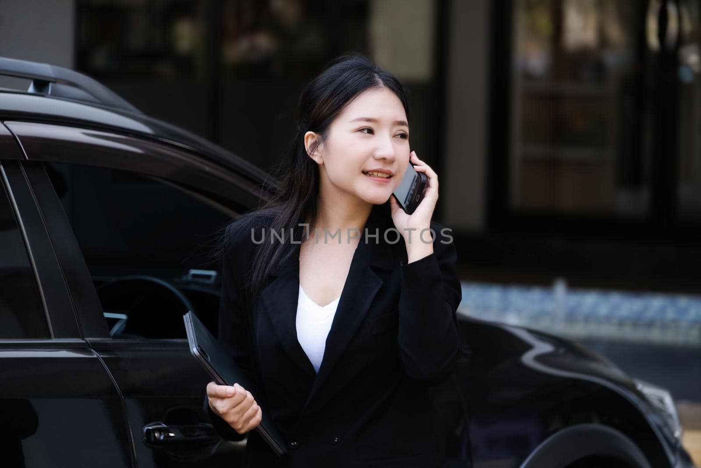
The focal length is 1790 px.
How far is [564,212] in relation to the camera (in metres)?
20.5

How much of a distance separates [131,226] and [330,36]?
12.9 meters

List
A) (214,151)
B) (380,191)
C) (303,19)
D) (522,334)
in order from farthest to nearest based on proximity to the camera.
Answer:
(303,19), (522,334), (214,151), (380,191)

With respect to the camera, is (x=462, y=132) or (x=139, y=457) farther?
(x=462, y=132)

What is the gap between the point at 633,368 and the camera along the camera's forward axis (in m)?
13.0

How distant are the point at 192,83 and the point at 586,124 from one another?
453 centimetres

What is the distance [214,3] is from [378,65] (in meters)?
14.3

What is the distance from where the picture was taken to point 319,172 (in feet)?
15.6

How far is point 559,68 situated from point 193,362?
51.0 feet

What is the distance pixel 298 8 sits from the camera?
19.2 m

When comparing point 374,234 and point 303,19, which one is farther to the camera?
point 303,19

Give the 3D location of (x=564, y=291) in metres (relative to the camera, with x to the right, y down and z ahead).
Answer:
(1.75, 0.47, 14.73)

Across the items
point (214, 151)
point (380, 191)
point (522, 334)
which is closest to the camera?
point (380, 191)

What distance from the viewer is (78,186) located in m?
6.02

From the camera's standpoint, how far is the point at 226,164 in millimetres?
5199

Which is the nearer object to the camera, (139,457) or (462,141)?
(139,457)

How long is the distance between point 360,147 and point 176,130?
1.15 m

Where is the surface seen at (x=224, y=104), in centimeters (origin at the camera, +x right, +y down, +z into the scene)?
(-134, -138, 1911)

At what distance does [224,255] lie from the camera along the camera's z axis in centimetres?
466

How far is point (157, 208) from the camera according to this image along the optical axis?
6.15 meters

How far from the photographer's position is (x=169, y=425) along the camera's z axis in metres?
4.62

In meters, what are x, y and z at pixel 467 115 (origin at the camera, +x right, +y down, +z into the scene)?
(1.30, -1.32, 19.95)

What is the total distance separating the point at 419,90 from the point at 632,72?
2.34 metres
